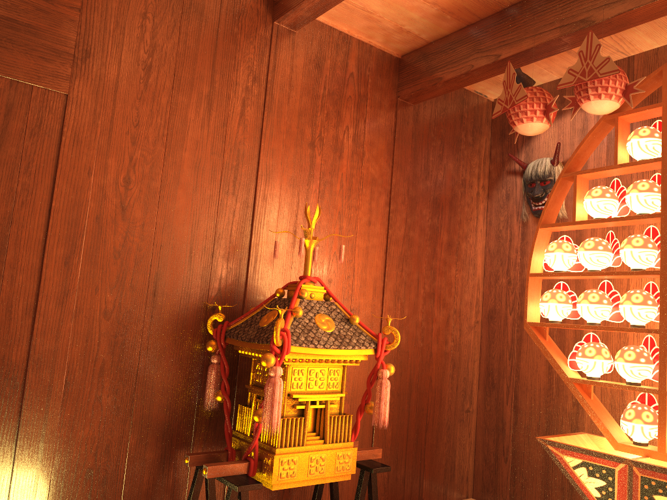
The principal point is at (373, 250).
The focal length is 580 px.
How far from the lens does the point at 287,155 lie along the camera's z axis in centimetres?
276

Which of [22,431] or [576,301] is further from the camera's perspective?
[576,301]

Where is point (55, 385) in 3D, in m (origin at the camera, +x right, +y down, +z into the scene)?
(-1.15, 0.49, 2.08)

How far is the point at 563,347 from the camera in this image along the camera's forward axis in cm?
313

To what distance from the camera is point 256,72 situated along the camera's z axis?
105 inches

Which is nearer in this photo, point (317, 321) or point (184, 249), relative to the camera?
point (317, 321)

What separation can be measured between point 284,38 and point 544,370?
7.28 ft

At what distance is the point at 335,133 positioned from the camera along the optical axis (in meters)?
2.94

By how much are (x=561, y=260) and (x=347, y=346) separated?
3.31ft

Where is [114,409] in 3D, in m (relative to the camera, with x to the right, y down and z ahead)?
(-0.99, 0.61, 2.21)

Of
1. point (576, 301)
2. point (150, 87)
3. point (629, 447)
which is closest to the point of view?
point (629, 447)

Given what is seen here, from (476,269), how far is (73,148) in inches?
91.4

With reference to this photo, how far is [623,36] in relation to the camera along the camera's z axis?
287cm

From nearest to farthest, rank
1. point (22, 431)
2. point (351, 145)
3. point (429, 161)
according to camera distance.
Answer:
point (22, 431) < point (351, 145) < point (429, 161)

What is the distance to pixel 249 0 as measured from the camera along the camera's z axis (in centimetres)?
267

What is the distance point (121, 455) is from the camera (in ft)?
7.28

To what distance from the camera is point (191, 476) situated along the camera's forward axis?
2387 millimetres

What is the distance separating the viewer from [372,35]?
3045mm

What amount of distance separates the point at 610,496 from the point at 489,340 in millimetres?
1500

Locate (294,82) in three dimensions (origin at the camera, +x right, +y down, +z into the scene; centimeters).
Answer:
(-38, -82, 280)

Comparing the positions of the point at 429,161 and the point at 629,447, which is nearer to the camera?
the point at 629,447

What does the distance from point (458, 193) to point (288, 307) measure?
161 cm

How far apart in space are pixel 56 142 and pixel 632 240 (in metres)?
2.22
